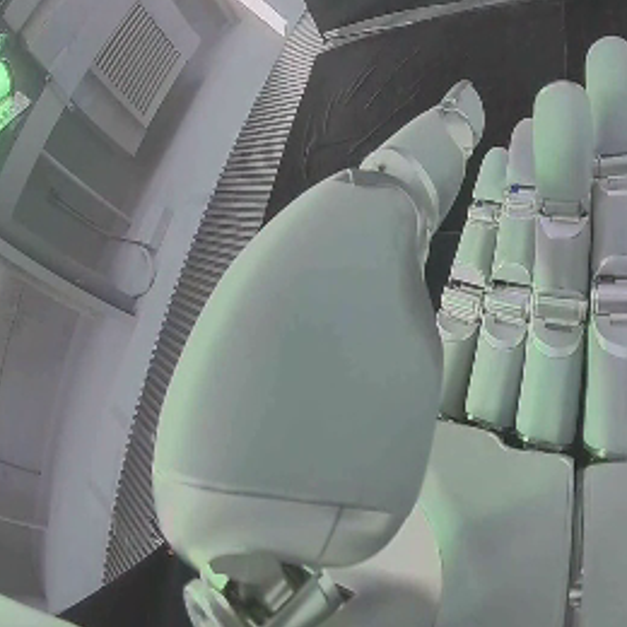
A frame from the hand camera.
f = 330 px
Distance of point column 182, row 95 from camera < 67 cm? Format: JSON
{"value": false}
distance camera point column 531, row 83
[centimeters] Format: JSON
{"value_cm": 67.2}
How far from the camera would you say point column 107, row 271 is? [centimeters] Format: JSON
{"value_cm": 160.1}
is point column 553, row 44 closer than 160 cm to the camera
Format: JSON
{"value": true}
Tell me the distance between the camera and point column 112, row 293. [centimeters] Format: JSON
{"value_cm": 157.7}
What's the z-distance of point column 500, row 37 from the camera? [centimeters] Format: JSON
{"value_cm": 76.6}
Can you tell how far point column 493, row 121 is from the camera? [centimeters] Format: JSON
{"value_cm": 70.7}
Checking: how far is point column 112, row 293 from point column 531, row 83? [centimeters] Format: JSON
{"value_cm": 192.9}
